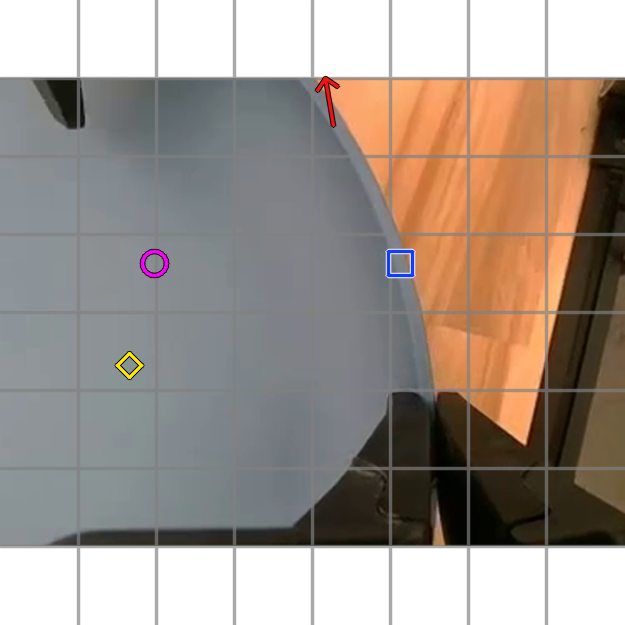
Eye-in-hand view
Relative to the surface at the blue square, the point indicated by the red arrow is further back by 12 centimetres.
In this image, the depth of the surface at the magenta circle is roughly 15 centimetres.
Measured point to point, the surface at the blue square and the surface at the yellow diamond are 9 centimetres apart.
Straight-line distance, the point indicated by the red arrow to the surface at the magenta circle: 13 centimetres.
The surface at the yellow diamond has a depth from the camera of 16 centimetres.
